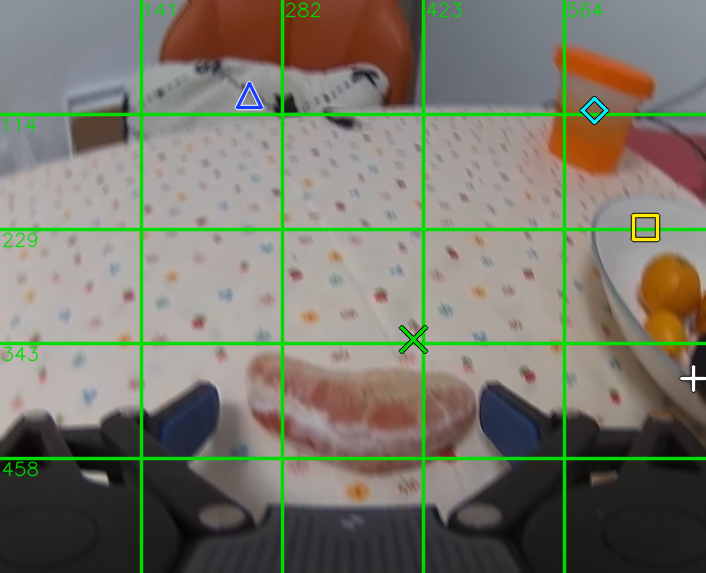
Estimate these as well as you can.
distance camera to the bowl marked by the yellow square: 0.242 metres
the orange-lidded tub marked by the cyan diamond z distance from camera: 0.327 metres
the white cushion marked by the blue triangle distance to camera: 0.676 metres
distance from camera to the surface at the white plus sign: 0.128 metres
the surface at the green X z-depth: 0.197 metres
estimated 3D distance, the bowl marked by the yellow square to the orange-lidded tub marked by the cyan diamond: 0.149 metres
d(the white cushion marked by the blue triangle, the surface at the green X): 0.624 metres
